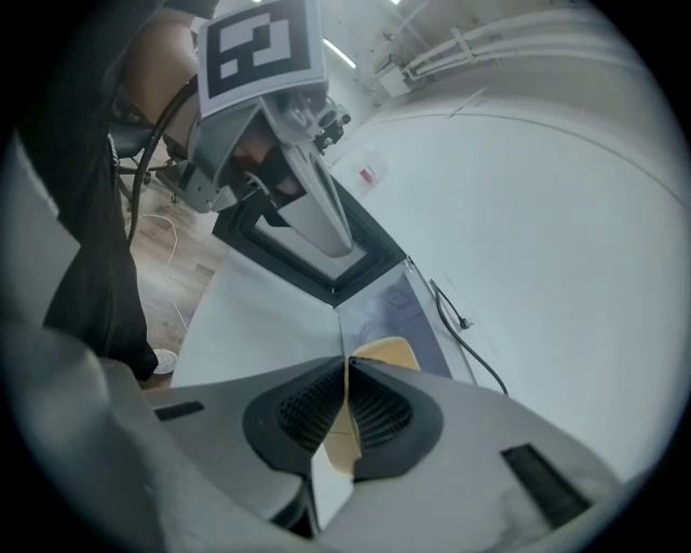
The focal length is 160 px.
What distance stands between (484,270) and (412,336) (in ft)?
1.166

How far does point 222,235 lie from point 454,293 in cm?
71.3

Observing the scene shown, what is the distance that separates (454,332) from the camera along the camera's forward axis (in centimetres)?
21.8

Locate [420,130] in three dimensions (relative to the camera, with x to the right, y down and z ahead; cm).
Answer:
(83.4, -161.3, 138.2)

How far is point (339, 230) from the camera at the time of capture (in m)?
0.136

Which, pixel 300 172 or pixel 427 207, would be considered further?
pixel 427 207

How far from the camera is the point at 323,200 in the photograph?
4.67 inches

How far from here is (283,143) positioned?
8.6 cm

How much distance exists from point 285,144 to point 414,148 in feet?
5.830

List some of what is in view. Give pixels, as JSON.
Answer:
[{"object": "yellow wall", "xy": [384, 352]}]

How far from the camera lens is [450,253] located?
2.029ft

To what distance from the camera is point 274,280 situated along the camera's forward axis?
353mm

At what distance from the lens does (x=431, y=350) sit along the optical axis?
0.464 meters

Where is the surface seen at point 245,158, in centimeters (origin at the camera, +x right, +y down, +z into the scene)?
(-6.9, -8.0, 8.8)

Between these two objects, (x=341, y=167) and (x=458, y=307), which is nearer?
(x=458, y=307)

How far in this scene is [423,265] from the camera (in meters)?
0.692

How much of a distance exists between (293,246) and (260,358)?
0.731ft

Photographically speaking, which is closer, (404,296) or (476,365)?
(476,365)
